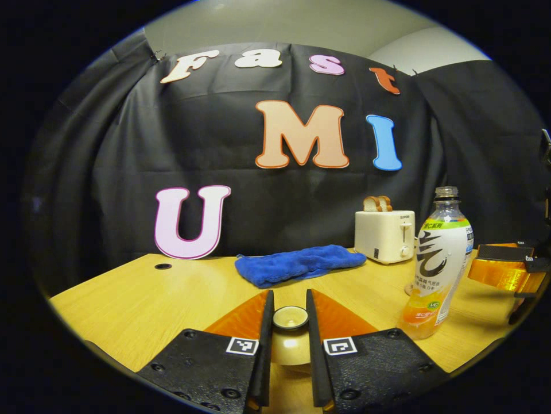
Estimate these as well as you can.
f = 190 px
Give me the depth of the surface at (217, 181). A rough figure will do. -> Approx. 62 centimetres.
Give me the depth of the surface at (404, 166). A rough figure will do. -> Approx. 65 centimetres.
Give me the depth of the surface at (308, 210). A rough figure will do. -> Approx. 66 centimetres.
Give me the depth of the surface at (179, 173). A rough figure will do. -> Approx. 60 centimetres.
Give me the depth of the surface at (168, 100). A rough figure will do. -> Approx. 59 centimetres.
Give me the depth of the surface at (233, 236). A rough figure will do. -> Approx. 63 centimetres.
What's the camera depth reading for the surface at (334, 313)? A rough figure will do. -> Approx. 9 centimetres.
